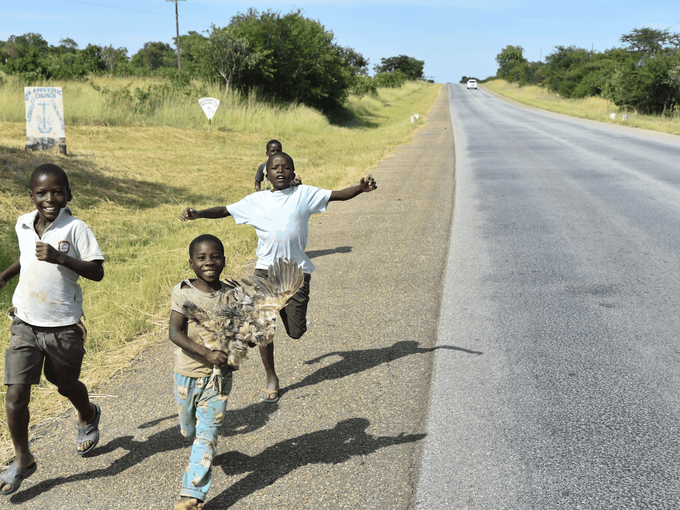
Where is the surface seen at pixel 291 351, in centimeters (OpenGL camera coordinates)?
(-41, -80, -486)

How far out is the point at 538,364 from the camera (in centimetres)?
450

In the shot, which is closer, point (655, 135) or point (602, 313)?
point (602, 313)

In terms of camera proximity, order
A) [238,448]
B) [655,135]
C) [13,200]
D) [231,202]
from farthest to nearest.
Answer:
[655,135]
[231,202]
[13,200]
[238,448]

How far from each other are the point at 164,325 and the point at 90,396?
1.34 m

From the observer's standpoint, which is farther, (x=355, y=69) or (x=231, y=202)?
(x=355, y=69)

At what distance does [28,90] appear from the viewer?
500 inches

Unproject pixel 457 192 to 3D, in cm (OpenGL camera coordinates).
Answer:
(240, 128, -1206)

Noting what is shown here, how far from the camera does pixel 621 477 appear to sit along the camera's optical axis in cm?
310

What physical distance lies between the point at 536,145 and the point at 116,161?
542 inches

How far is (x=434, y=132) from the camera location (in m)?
27.4

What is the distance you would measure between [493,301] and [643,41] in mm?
67150

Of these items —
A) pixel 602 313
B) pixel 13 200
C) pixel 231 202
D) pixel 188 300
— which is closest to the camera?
pixel 188 300

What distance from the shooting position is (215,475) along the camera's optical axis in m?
3.17

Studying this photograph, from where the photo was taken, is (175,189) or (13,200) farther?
(175,189)

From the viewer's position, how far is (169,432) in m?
3.58

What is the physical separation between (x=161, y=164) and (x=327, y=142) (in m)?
8.95

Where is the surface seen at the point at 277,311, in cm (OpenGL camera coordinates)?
(-31, -28, -291)

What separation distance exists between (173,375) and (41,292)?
130 centimetres

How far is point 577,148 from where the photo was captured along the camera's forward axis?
62.5 feet

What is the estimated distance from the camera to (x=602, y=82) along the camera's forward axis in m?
47.9

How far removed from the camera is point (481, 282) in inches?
256

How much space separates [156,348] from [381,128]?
93.6ft
